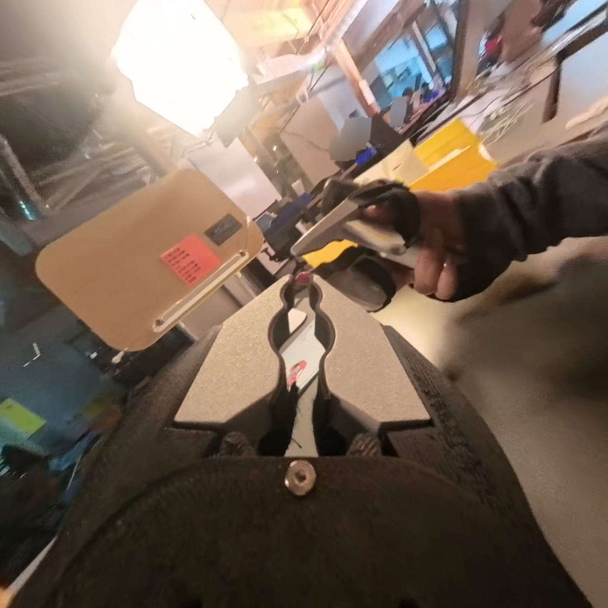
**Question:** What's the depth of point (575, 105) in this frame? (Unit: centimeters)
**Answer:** 42.5 cm

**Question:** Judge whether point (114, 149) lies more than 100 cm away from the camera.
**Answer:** yep

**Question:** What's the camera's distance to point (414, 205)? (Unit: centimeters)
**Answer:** 19.3 cm

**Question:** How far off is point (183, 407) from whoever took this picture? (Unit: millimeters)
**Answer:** 67 mm

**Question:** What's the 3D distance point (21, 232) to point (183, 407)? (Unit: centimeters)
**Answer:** 387.8 cm

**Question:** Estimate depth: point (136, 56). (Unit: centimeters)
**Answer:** 58.3 cm

